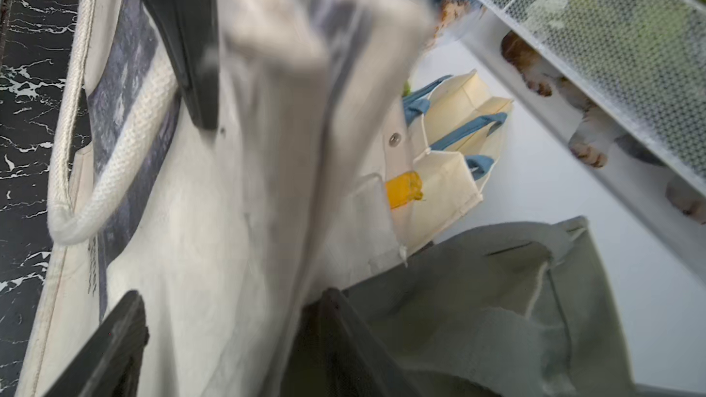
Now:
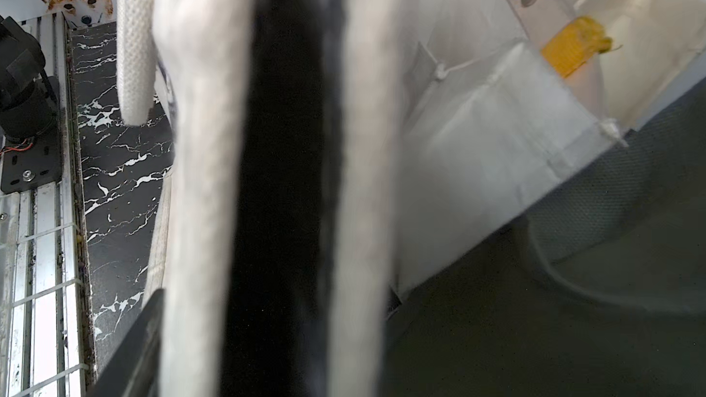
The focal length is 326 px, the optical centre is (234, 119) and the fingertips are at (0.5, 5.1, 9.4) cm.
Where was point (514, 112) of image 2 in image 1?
[361, 221]
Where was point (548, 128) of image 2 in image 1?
[375, 239]
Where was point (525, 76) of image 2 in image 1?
[374, 199]
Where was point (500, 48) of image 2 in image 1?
[367, 175]
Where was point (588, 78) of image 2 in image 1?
[404, 214]
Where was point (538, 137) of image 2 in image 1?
[369, 243]
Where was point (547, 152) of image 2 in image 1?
[370, 254]
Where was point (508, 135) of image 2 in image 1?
[353, 235]
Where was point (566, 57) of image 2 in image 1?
[398, 194]
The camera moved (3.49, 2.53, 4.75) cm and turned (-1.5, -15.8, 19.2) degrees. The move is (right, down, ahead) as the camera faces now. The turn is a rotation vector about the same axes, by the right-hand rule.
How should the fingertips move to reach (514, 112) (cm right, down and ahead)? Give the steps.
Same point in image 1: (361, 221)
Lens distortion: small, but non-square pixels can throw off triangulation
Depth by eye: about 17.9 cm
Right of the camera = (x - centre x) * depth / focal length = (514 - 234) * 17.9 / 326 = 15.4 cm
Down from the camera = (y - centre y) * depth / focal length = (112 - 119) * 17.9 / 326 = -0.4 cm
Offset = (right, down, depth) - fingertips = (15.4, -0.4, 17.9) - (0.5, 5.1, 9.4) = (14.9, -5.5, 8.5) cm
Between the fingers? no
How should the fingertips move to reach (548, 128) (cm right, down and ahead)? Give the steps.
Same point in image 1: (375, 239)
Lens distortion: small, but non-square pixels can throw off triangulation
Depth by eye: about 16.5 cm
Right of the camera = (x - centre x) * depth / focal length = (548 - 234) * 16.5 / 326 = 15.9 cm
Down from the camera = (y - centre y) * depth / focal length = (128 - 119) * 16.5 / 326 = 0.5 cm
Offset = (right, down, depth) - fingertips = (15.9, 0.5, 16.5) - (0.5, 5.1, 9.4) = (15.4, -4.6, 7.1) cm
Between the fingers? no
